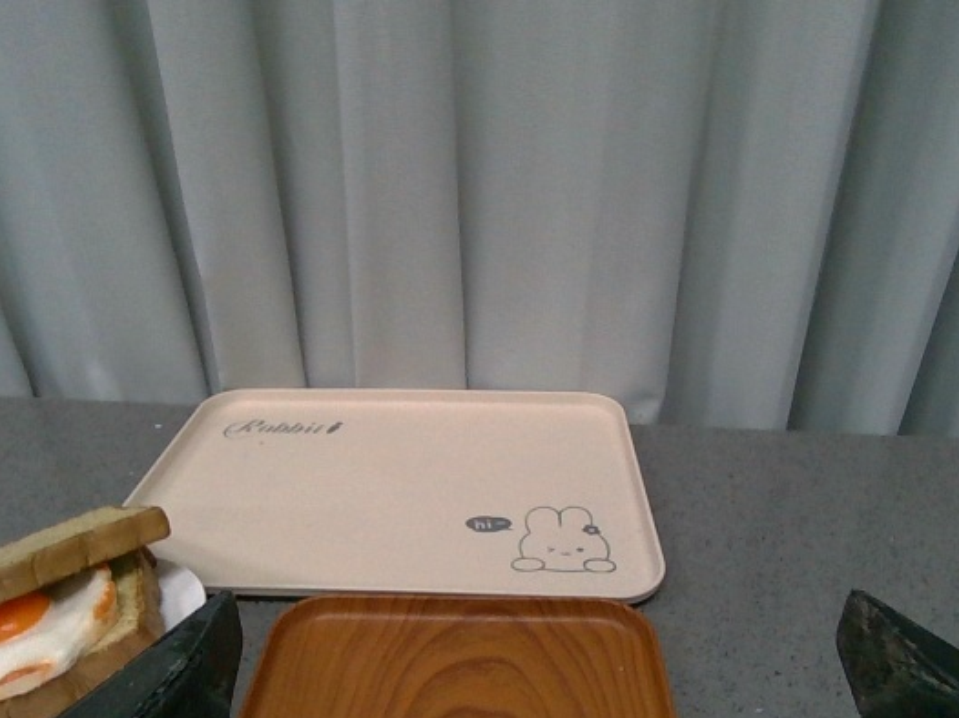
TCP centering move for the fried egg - left: 22.6 centimeters; down: 18.5 centimeters
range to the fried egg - 34.2 centimeters
